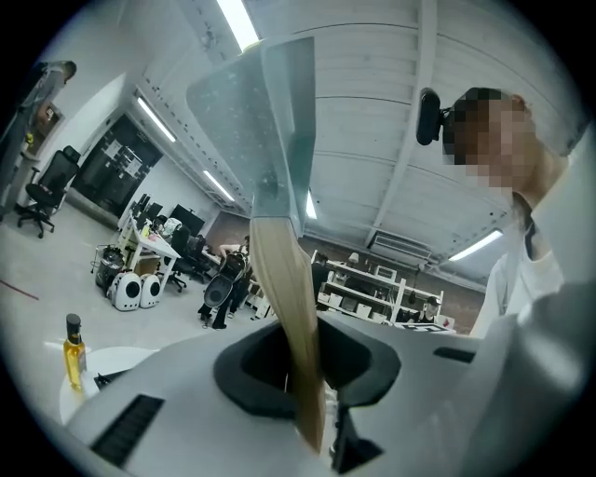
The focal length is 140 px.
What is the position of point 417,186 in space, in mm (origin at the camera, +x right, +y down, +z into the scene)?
(1632, -742, 1545)

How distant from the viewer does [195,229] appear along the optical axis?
4035mm

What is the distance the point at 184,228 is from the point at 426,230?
4.75 metres

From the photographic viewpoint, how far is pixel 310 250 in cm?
373.6

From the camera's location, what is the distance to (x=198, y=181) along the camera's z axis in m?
3.66

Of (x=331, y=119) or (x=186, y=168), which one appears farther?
(x=186, y=168)

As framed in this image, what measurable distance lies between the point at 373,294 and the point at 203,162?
4993 millimetres

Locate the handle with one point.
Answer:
[289, 306]

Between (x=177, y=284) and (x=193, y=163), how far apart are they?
10.181ft

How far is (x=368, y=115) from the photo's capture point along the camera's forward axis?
1.09m

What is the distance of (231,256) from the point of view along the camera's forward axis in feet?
6.18

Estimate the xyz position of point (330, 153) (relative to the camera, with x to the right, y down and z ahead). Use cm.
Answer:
(42.2, -120.6, 174.5)

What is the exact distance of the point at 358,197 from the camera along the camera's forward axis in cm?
231.5

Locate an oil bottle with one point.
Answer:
(72,340)

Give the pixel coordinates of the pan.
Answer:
[261, 122]

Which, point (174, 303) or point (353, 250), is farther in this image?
point (353, 250)

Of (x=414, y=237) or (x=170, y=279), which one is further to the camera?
(x=414, y=237)

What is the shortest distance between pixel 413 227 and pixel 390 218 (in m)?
0.51

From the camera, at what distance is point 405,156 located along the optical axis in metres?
1.15

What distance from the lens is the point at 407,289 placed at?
2.38 meters
